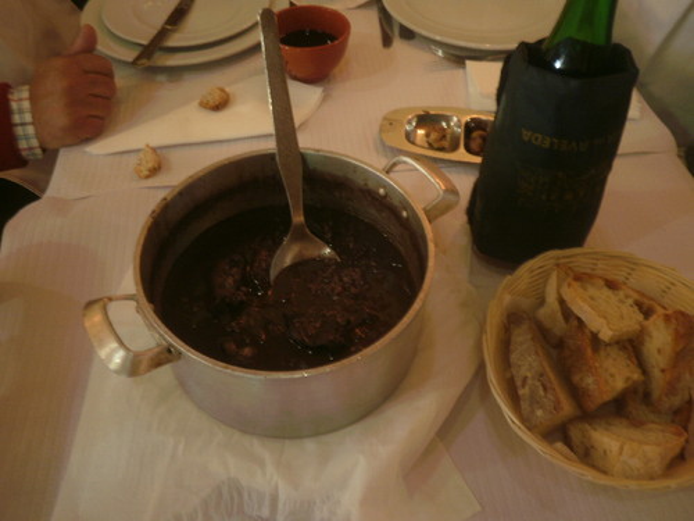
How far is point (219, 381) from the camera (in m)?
0.450
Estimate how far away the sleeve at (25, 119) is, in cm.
62.8
